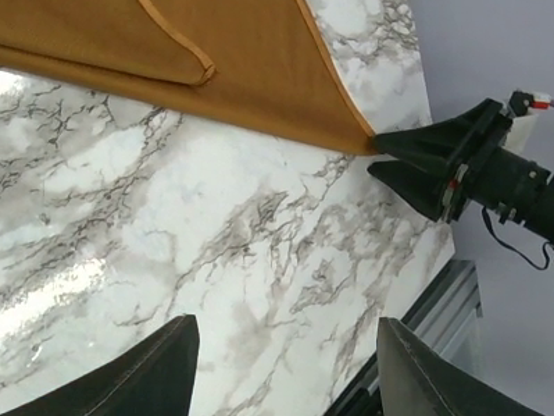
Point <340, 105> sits 0.514 m from the camera.
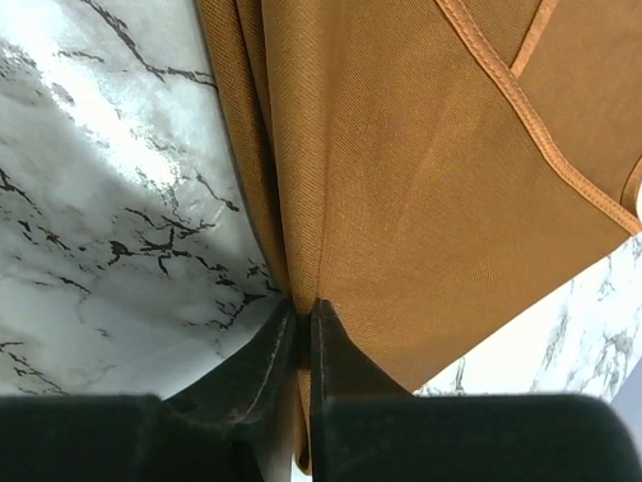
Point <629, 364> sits 0.447 m from the camera.
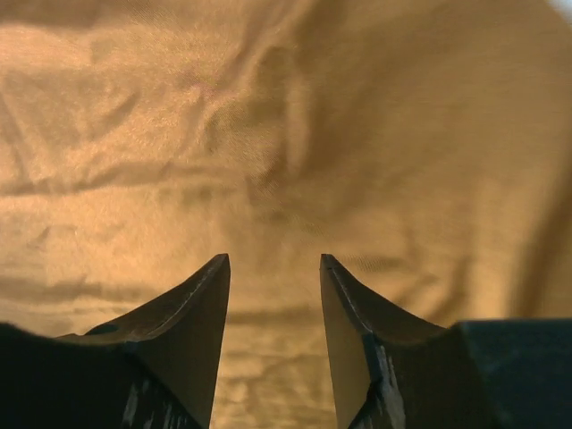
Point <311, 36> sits 0.129 m from the camera.
